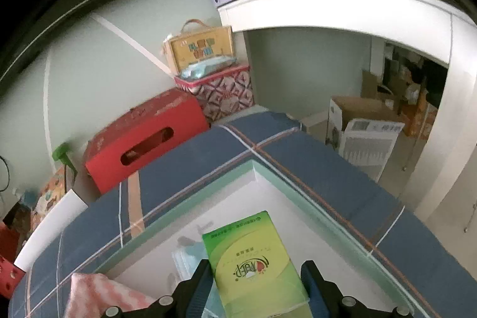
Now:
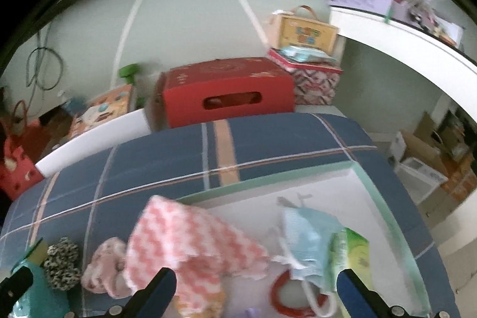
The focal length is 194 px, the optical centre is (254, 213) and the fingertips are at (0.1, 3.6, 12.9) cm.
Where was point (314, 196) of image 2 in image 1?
[215, 222]
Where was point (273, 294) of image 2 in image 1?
out of view
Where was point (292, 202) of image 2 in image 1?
[191, 238]
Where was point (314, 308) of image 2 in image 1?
out of view
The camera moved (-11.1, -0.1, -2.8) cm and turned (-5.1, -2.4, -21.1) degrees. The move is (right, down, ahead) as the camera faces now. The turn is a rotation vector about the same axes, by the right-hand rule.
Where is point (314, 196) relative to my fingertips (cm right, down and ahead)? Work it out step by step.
Same point in image 1: (215, 222)
Lens distortion: small
Without the rotation = (215, 222) rotated by (5.1, 2.4, 21.1) degrees = (226, 192)
Parallax in x = 226 - 314 = -88 px
Pixels from centre = 226 - 254 = -28 px
Depth = (focal length * move right - pixels from centre * move ahead) / parallax = (194 * (-11.1) - (-28) * (-2.8)) / (-88) = (-2153.4 - 78.4) / (-88) = -2231.8 / (-88) = 25.4 cm
Right of the camera ~ 8.1 cm
Down from the camera ~ -2.2 cm
From the fingertips = (right, down, depth) - fingertips = (8.1, -2.2, 25.4) - (0.1, 3.6, 12.9) = (8.0, -5.8, 12.5) cm
Would the fingertips close on that exact spot? no
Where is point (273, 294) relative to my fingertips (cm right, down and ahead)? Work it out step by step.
Same point in image 1: out of view, so can't triangulate
Depth by eye ~ 17.3 cm
Right of the camera ~ 1.8 cm
Down from the camera ~ 7.8 cm
From the fingertips = (right, down, depth) - fingertips = (1.8, 7.8, 17.3) - (0.1, 3.6, 12.9) = (1.7, 4.2, 4.4) cm
Would the fingertips close on that exact spot? no
